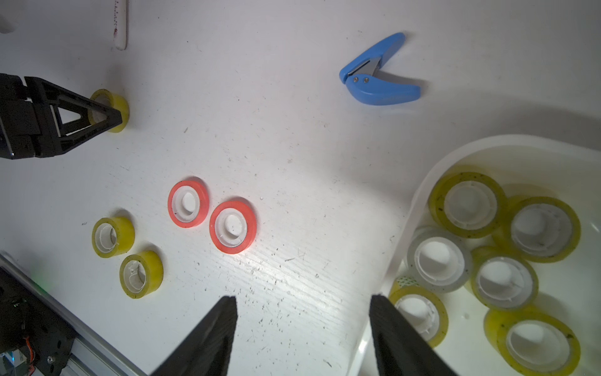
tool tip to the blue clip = 16.3 centimetres
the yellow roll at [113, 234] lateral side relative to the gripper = left
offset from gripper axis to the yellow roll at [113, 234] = left: 24.3 centimetres; down: 8.5 centimetres
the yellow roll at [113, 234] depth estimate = 27.1 centimetres
